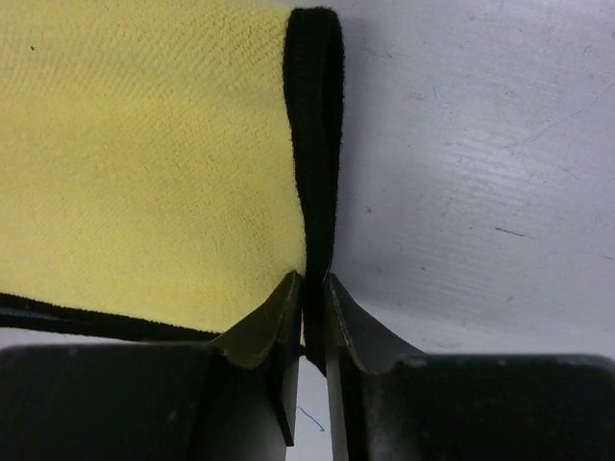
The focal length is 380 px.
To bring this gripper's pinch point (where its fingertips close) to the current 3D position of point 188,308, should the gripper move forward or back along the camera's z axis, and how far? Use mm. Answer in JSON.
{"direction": "forward", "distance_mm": 21}

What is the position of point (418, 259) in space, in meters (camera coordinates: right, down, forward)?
(0.038, 0.009, 0.141)

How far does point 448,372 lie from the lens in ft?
0.106

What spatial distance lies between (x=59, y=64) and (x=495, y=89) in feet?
0.438

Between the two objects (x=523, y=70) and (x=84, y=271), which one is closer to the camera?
(x=523, y=70)

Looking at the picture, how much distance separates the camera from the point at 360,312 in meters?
0.103

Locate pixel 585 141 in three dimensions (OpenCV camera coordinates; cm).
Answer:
(7.9, -2.8, 11.0)

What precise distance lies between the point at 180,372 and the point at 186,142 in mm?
111

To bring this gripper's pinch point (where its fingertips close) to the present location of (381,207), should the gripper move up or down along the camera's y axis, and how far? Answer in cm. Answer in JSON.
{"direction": "up", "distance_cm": 2.8}

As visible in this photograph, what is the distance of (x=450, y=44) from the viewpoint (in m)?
0.103

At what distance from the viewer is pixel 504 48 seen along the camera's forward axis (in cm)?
10.1

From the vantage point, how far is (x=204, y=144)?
0.419 ft

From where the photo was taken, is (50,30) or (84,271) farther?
(84,271)

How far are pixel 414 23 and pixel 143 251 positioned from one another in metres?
0.131

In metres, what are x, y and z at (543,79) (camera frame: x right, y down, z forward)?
(0.063, -0.044, 0.103)

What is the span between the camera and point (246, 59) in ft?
0.359

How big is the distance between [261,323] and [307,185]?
50mm

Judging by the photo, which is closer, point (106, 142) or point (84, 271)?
point (106, 142)

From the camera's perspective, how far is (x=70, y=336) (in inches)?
7.90

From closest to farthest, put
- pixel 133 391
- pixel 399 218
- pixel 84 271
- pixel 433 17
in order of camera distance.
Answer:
pixel 133 391 → pixel 433 17 → pixel 399 218 → pixel 84 271

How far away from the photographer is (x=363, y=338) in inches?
3.33

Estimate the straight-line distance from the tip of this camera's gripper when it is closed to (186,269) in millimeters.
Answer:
54

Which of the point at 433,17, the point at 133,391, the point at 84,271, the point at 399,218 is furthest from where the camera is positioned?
the point at 84,271

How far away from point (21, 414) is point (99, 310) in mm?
174

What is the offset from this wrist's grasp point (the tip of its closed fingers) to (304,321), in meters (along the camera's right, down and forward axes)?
(-0.003, 0.017, 0.008)

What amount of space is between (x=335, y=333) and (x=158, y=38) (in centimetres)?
9.7

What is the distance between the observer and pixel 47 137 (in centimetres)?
13.6
